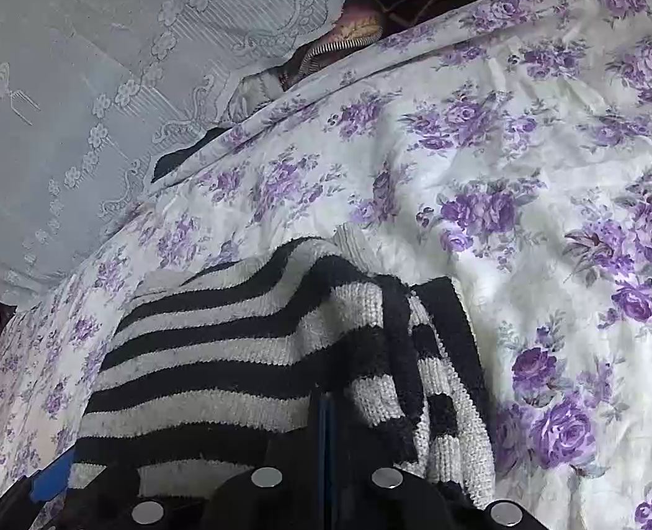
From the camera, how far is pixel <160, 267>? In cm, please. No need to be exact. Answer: 40 centimetres or so.
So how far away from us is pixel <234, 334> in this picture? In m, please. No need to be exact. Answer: I'd estimate 0.16 metres.
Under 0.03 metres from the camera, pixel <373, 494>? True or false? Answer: False
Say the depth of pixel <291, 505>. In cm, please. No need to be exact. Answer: 7 centimetres, roughly.
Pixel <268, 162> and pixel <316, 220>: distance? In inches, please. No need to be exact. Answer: Estimated: 5 inches.
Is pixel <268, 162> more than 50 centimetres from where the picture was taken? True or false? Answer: False
